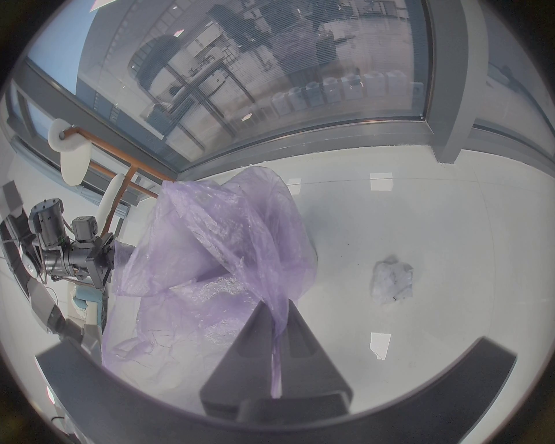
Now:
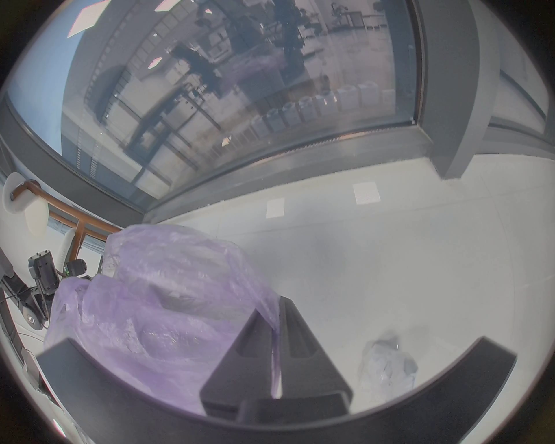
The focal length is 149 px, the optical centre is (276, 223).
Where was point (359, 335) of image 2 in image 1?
[371, 255]
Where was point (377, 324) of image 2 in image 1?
[383, 248]
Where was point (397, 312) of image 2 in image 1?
[397, 242]
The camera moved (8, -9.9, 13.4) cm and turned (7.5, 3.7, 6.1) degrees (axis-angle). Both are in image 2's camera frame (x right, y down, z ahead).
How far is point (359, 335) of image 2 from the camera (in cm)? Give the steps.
Match in image 1: (371, 255)
Lens distortion: too large to triangulate
Depth: about 20.5 cm
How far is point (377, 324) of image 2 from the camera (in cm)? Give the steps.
Match in image 1: (383, 248)
Lens distortion: too large to triangulate
Depth: about 20.0 cm
